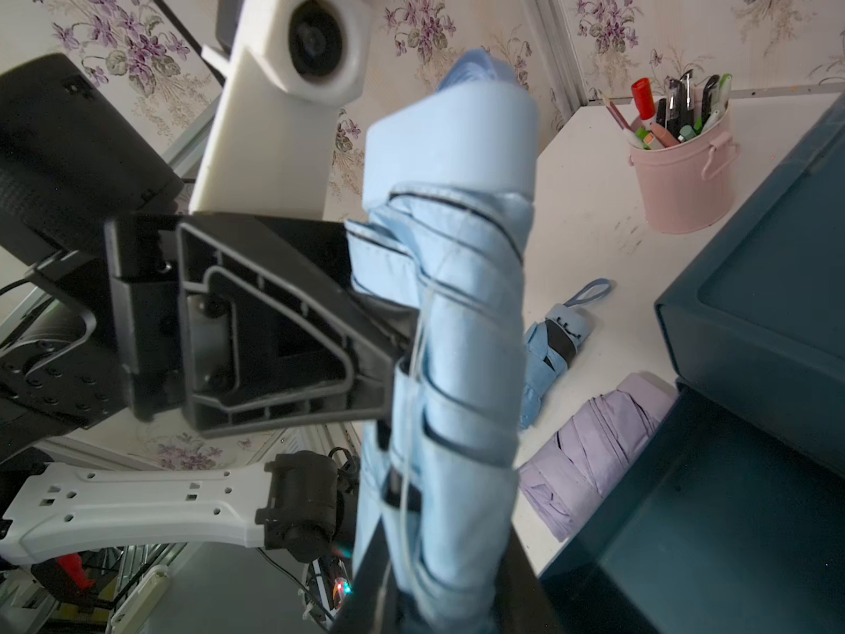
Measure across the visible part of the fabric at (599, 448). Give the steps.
Actual span ≈ 15.2 cm
Edge pixels: (536, 511), (659, 389)
Span in the image = sqrt((659 - 536)^2 + (511 - 389)^2) = 173 px
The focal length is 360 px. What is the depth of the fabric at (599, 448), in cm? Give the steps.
Distance from the camera = focal length * actual span / span in the image = 360 * 15.2 / 173 = 31.6 cm
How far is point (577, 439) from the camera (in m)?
0.335
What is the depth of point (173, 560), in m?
0.643
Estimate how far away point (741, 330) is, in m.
0.137
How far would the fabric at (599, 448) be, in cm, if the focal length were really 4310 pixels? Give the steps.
Distance from the camera = focal length * actual span / span in the image = 4310 * 15.2 / 173 = 378.7 cm
